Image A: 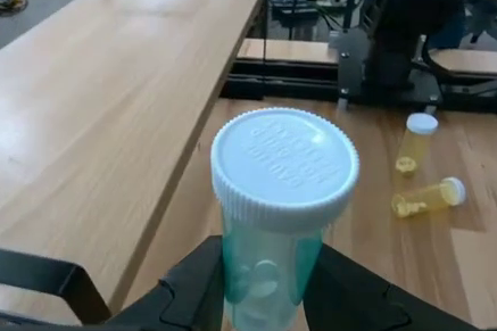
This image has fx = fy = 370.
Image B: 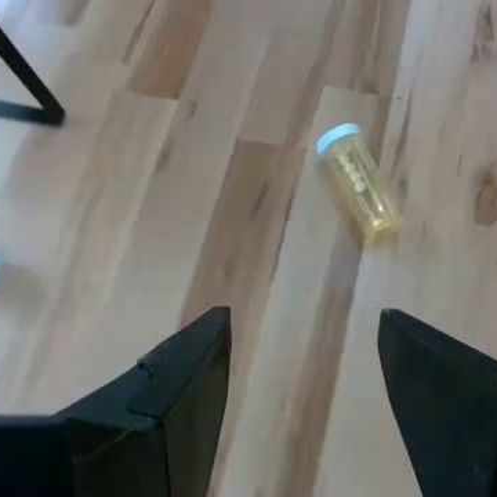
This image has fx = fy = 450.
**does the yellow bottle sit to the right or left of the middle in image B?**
Right.

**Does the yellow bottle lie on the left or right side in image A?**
Right.

